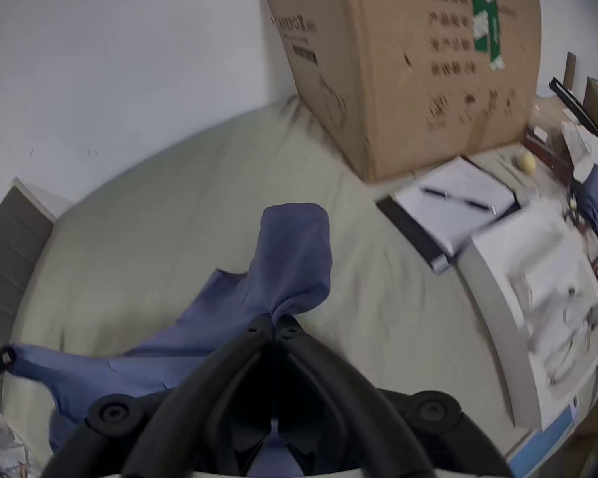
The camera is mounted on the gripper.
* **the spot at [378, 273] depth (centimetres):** 31.8
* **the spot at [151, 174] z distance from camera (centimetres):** 67.0
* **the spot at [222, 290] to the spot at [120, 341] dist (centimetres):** 24.5
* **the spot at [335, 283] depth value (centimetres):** 32.3
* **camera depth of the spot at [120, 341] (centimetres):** 31.8
